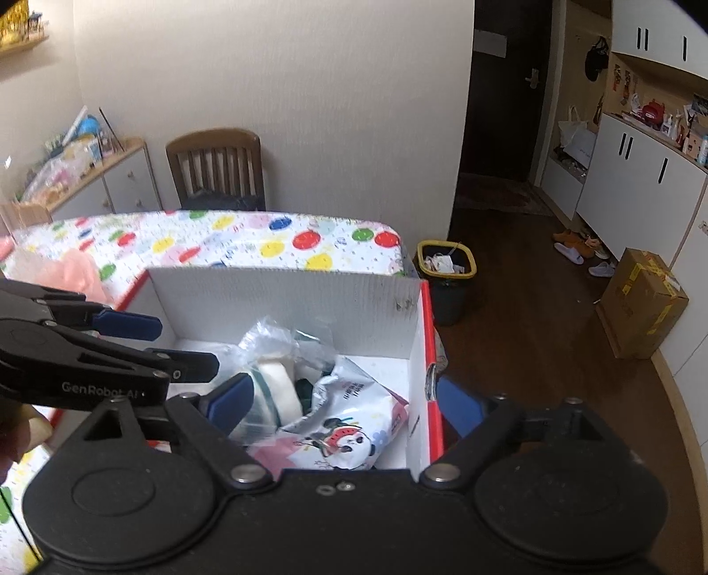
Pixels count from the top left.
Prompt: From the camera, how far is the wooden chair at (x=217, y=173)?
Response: 113.9 cm.

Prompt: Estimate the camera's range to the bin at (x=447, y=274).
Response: 114.8 cm.

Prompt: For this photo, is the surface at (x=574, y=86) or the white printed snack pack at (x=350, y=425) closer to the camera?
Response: The white printed snack pack at (x=350, y=425).

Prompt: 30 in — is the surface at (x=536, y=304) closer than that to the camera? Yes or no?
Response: No.

